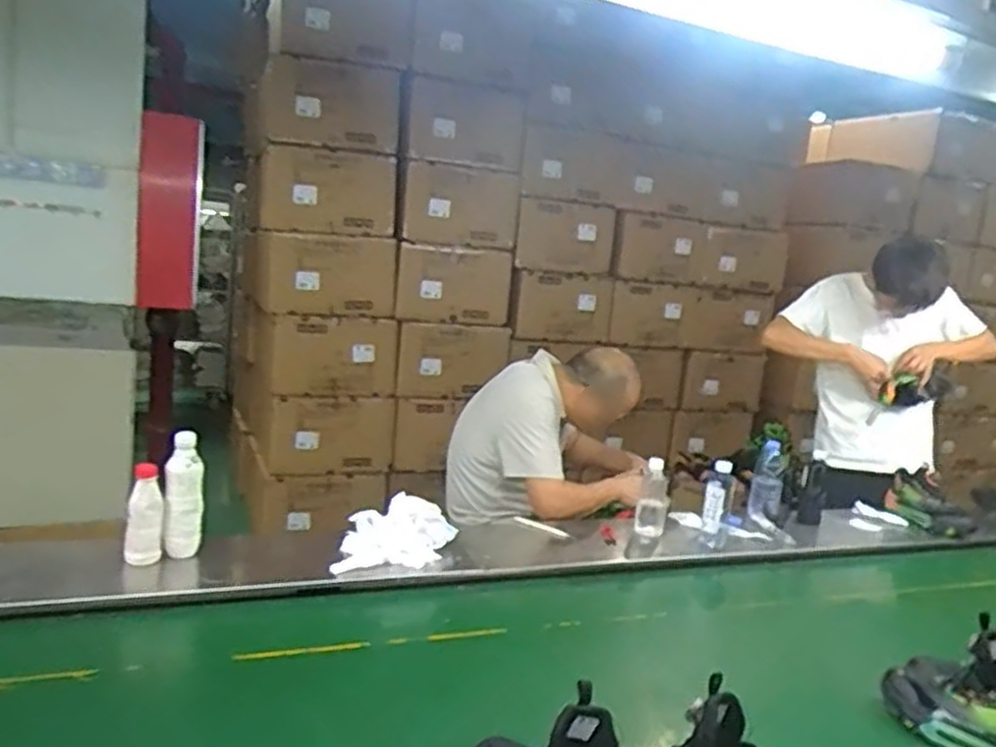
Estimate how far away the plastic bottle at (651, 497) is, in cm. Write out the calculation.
Edge pixels: (662, 458), (643, 538)
Physical size ≈ 17.9 cm
Size in the image = √((662 − 643)² + (538 − 458)²) = 82 px
Focal length ≈ 780 px
Distance from the camera = focal length × physical size ÷ size in the image = 780 × 17.9 ÷ 82 = 170.3 cm
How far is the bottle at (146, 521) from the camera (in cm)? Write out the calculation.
Edge pixels: (146, 462), (142, 567)
Physical size ≈ 17.1 cm
Size in the image = √((146 − 142)² + (567 − 462)²) = 105 px
Distance from the camera = focal length × physical size ÷ size in the image = 780 × 17.1 ÷ 105 = 127.0 cm
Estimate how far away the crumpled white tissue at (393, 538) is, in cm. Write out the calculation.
Edge pixels: (341, 540), (458, 531)
Physical size ≈ 21.1 cm
Size in the image = √((458 − 341)² + (540 − 531)²) = 117 px
Distance from the camera = focal length × physical size ÷ size in the image = 780 × 21.1 ÷ 117 = 140.7 cm
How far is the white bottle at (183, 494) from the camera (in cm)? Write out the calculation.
Edge pixels: (185, 430), (183, 559)
Physical size ≈ 21.7 cm
Size in the image = √((185 − 183)² + (559 − 430)²) = 129 px
Distance from the camera = focal length × physical size ÷ size in the image = 780 × 21.7 ÷ 129 = 131.2 cm
